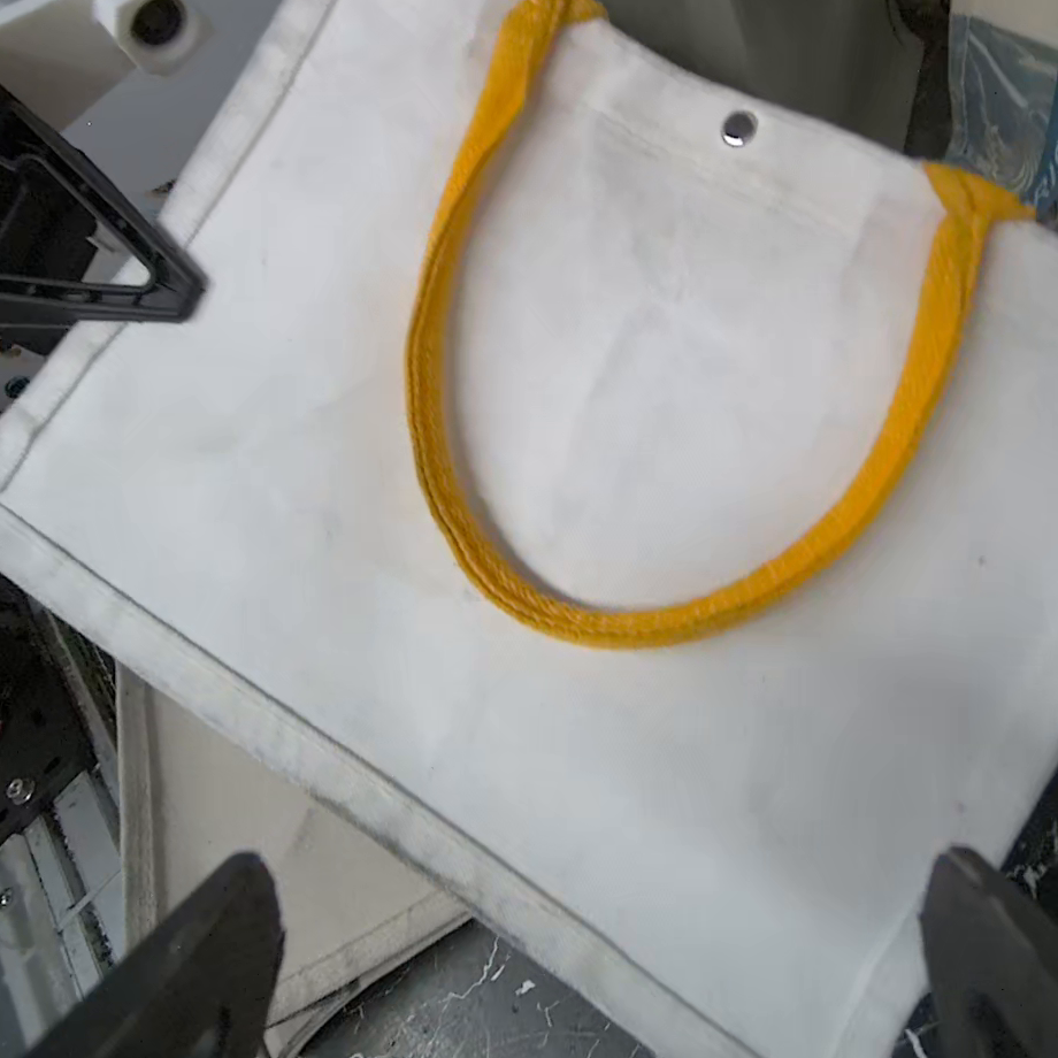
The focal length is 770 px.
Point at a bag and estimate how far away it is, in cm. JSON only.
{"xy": [694, 811], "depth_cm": 20.5}
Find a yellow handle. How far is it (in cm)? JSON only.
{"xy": [978, 202], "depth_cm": 21.3}
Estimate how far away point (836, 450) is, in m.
0.21
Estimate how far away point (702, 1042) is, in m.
0.20
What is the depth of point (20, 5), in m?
0.26
